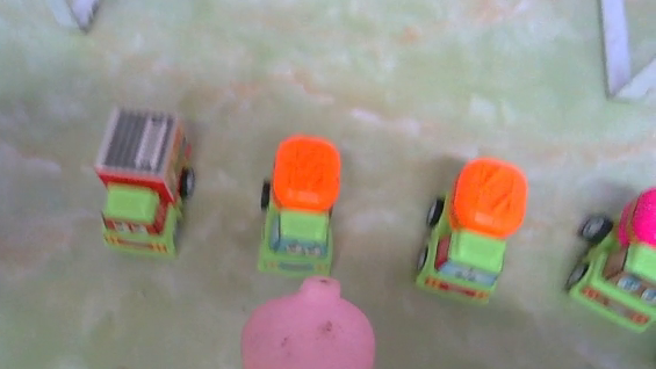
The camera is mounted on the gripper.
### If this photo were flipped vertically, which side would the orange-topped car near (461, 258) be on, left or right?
right

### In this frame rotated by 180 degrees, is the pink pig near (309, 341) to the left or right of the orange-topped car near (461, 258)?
right

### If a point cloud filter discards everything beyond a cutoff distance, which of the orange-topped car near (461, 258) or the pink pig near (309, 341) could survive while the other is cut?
the pink pig

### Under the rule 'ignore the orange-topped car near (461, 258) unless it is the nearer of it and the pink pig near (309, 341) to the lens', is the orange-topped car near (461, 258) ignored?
yes

